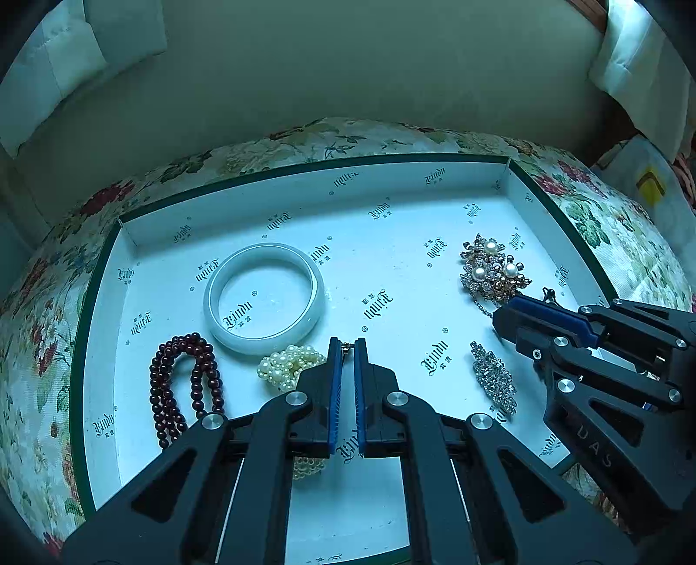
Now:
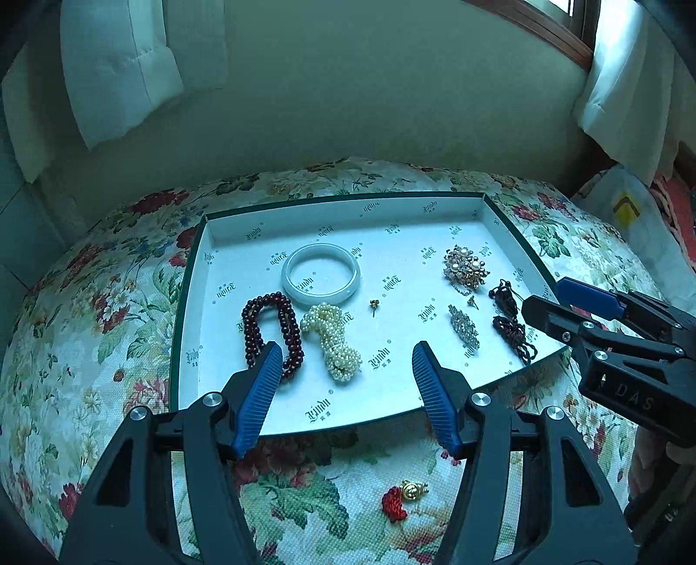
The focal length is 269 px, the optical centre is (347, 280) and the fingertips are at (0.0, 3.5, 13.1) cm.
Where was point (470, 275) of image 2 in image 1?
[501, 286]
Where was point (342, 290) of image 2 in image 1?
[293, 326]
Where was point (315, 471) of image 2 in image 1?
out of view
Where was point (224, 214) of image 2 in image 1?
[141, 212]
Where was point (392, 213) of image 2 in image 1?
[379, 187]
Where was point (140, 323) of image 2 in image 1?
[65, 365]
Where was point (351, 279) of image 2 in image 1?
[309, 302]
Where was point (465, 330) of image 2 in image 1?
[496, 386]
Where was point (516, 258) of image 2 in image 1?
[557, 252]
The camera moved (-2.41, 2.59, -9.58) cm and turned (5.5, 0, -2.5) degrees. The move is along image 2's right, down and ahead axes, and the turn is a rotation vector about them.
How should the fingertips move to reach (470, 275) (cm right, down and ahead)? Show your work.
Same point in image 1: (501, 286)
Lens distortion: significant, but it mostly cancels in the depth
Corrected for the turn = (501, 286) rotated by (-5.5, 0, 2.5) degrees = (501, 319)
Shift in y = 319 - 275 = 44 px
Pixels from centre = 319 - 280 = 39 px
Depth = (focal length * move down - pixels from centre * move ahead) / shift = (269 * 2.59 - 39 * (-9.58)) / 44 = (696.71 - (-373.62)) / 44 = 1070.33 / 44 = 24.3 cm
Right of the camera ~ 11.9 cm
Down from the camera ~ -0.5 cm
From the fingertips = (right, down, depth) - fingertips = (11.9, -0.5, 24.3) - (0.0, 3.5, 13.1) = (11.9, -4.0, 11.2) cm
Would the fingertips close on that exact spot? no
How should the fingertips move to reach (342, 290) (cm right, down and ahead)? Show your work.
Same point in image 1: (293, 326)
Lens distortion: small
Corrected for the turn = (293, 326) rotated by (-5.5, 0, 2.5) degrees = (289, 351)
Shift in y = 351 - 290 = 61 px
Pixels from centre = 351 - 280 = 71 px
Depth = (focal length * move down - pixels from centre * move ahead) / shift = (269 * 2.59 - 71 * (-9.58)) / 61 = (696.71 - (-680.18)) / 61 = 1376.89 / 61 = 22.6 cm
Right of the camera = (x - centre x) * depth / focal length = (342 - 347) * 22.6 / 269 = -0.4 cm
Down from the camera = (y - centre y) * depth / focal length = (290 - 280) * 22.6 / 269 = 0.8 cm
From the fingertips = (right, down, depth) - fingertips = (-0.4, 0.8, 22.6) - (0.0, 3.5, 13.1) = (-0.4, -2.7, 9.5) cm
Would the fingertips close on that exact spot? no
